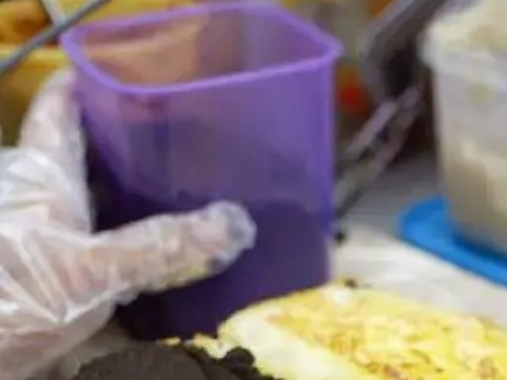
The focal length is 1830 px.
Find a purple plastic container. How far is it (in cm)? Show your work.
Pixel: (213, 141)
Endpoints: (178, 11), (254, 301)
Span in the image = √((254 - 178)² + (301 - 11)²) = 300 px
Physical span ≈ 12.9 cm
Distance from the camera = focal length · physical span / span in the image = 1830 · 12.9 / 300 = 78.7 cm
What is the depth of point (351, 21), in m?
0.96
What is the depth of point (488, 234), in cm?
87.1
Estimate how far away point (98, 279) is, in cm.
73.8
